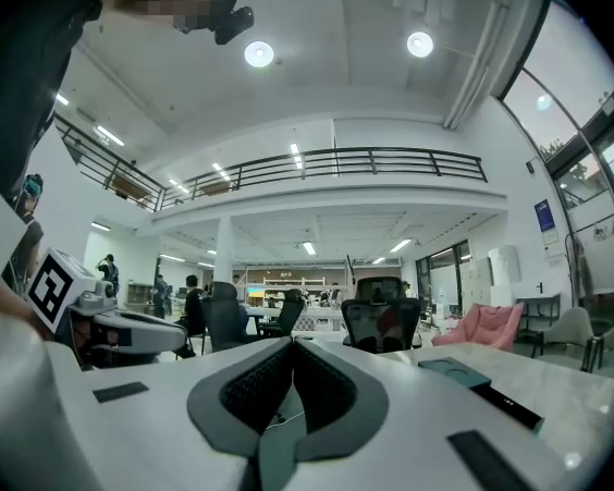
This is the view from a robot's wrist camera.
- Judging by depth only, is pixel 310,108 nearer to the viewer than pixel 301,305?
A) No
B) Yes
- A
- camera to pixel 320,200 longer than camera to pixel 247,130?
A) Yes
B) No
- B
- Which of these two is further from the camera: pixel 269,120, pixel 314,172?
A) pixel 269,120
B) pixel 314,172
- A
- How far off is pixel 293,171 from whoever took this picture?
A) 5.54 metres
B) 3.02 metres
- B
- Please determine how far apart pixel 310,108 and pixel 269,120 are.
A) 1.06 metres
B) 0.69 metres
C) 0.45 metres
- A
